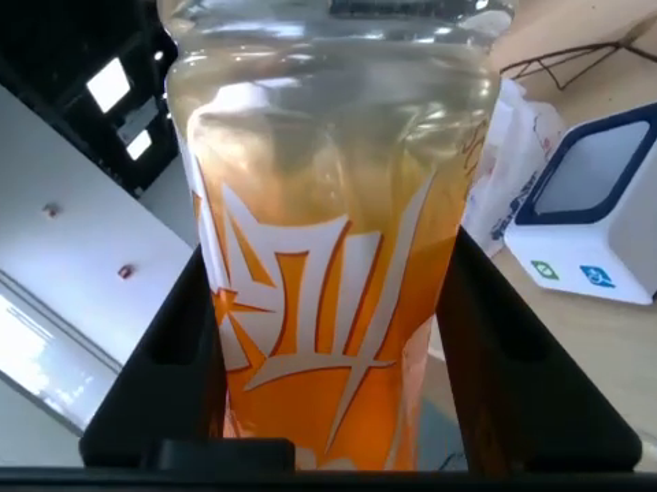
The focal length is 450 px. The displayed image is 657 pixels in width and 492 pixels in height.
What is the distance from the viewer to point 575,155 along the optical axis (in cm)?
33.0

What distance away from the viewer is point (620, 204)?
25.9 centimetres

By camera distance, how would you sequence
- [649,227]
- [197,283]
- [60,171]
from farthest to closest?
[60,171] → [649,227] → [197,283]

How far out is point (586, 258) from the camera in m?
0.279

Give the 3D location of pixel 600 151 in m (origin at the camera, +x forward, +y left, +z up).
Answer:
(0.307, -0.180, 0.063)

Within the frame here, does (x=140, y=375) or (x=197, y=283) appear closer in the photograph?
(x=140, y=375)

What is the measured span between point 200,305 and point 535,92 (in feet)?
2.416

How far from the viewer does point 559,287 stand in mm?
330

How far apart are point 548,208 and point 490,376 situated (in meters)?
0.269

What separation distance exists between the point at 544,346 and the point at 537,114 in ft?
1.485

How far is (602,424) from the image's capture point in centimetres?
7.1

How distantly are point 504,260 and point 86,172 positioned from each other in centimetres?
384.0

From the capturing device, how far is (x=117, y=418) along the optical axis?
0.223 feet

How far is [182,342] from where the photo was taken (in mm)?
88

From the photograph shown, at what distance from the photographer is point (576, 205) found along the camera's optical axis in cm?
29.2

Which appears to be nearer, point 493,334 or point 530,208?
point 493,334

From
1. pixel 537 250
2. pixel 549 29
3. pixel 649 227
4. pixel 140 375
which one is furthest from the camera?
pixel 549 29

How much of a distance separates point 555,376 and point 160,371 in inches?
2.71

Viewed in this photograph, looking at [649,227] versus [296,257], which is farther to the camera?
[649,227]

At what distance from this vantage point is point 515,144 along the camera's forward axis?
463mm

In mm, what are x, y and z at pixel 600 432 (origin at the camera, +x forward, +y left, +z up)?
(70, -41, -28)

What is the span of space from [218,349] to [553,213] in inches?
11.11

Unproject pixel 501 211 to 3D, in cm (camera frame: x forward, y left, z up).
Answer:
(44.7, -16.9, 3.4)
